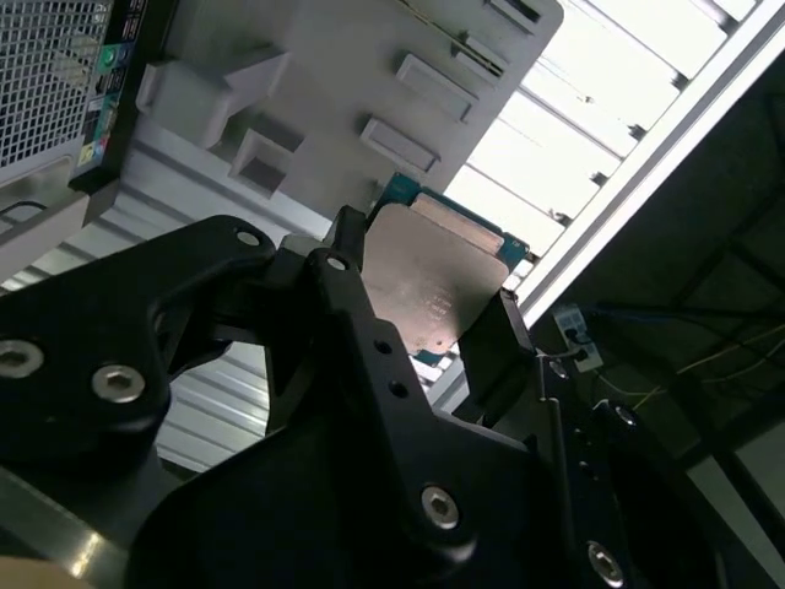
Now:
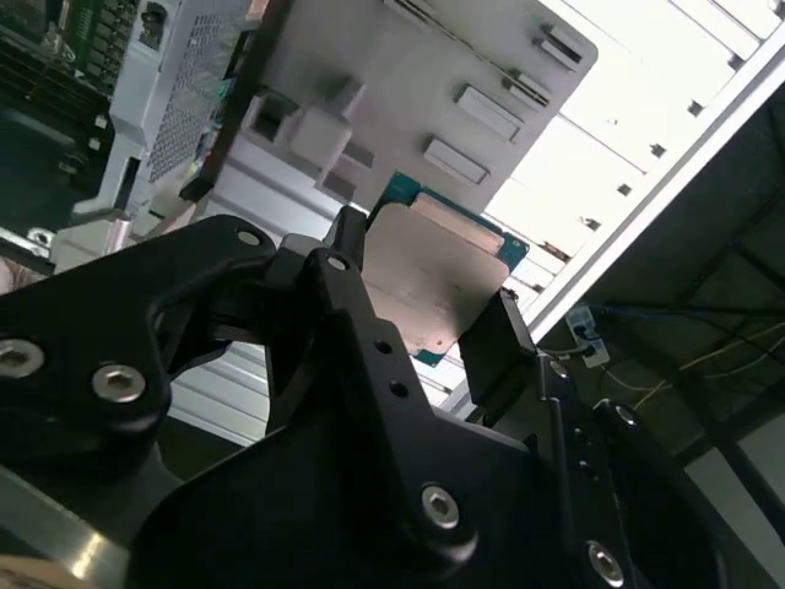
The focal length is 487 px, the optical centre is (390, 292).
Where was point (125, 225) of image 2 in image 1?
out of view
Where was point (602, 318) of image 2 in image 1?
[594, 321]
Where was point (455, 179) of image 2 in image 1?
[401, 167]
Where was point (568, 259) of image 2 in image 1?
[537, 258]
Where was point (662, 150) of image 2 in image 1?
[643, 132]
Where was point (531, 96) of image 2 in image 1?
[483, 65]
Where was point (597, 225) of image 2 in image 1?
[570, 220]
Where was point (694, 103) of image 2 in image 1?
[679, 75]
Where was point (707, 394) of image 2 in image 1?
[703, 400]
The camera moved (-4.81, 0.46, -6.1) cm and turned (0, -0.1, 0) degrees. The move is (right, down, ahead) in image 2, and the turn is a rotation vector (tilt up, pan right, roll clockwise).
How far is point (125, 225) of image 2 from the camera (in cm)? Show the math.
Match in image 1: out of view, so can't triangulate
Estimated depth ~ 28.8 cm
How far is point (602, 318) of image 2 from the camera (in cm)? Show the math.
Match in image 1: (594, 321)
Lens distortion: small
With the camera's turn undone = (594, 321) rotated by (0, 0.1, 0) degrees = (595, 321)
Disparity in x = 595 - 602 = -7 px, too small to triangulate
Estimated depth ~ 142.5 cm
